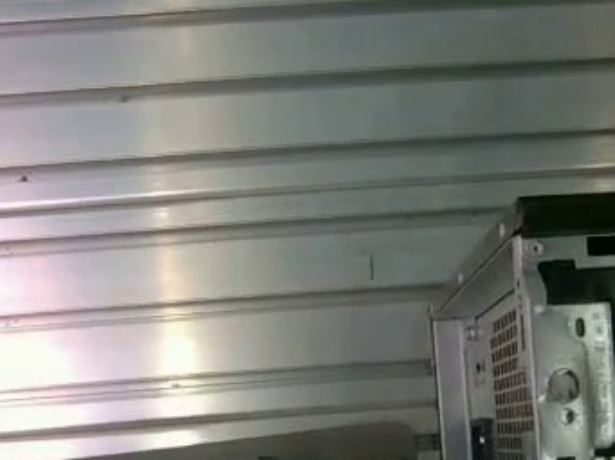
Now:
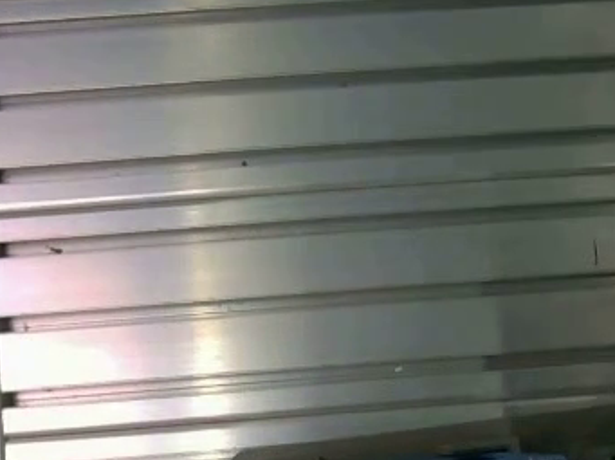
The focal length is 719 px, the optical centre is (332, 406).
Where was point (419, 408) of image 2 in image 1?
[191, 424]
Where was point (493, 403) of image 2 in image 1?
[273, 419]
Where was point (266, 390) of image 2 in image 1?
[39, 406]
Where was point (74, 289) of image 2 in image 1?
out of view
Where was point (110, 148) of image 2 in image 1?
out of view
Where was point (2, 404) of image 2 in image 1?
out of view
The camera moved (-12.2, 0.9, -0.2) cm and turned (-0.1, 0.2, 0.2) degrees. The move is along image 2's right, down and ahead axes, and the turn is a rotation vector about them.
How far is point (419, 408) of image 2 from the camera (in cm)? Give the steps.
Same point in image 1: (191, 424)
Lens distortion: small
With the camera's turn undone = (191, 424) rotated by (0.1, -0.2, -0.2) degrees = (188, 423)
Parallax in x = 188 - 419 = -231 px
Pixels from centre = 188 - 332 = -144 px
Depth = (focal length · move right - pixels from centre · move ahead) / parallax = (719 · (-12.2) - (-144) · (-0.2)) / (-231) = (-8771.8 - 28.8) / (-231) = -8800.6 / (-231) = 38.1 cm
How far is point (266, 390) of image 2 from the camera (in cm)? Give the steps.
Same point in image 1: (39, 406)
Lens distortion: small
With the camera's turn undone = (39, 406) rotated by (0.1, -0.2, -0.2) degrees = (36, 406)
Parallax in x = 36 - 266 = -230 px
Pixels from centre = 36 - 332 = -296 px
Depth = (focal length · move right - pixels from centre · move ahead) / parallax = (719 · (-12.2) - (-296) · (-0.2)) / (-230) = (-8771.8 - 59.2) / (-230) = -8831 / (-230) = 38.4 cm
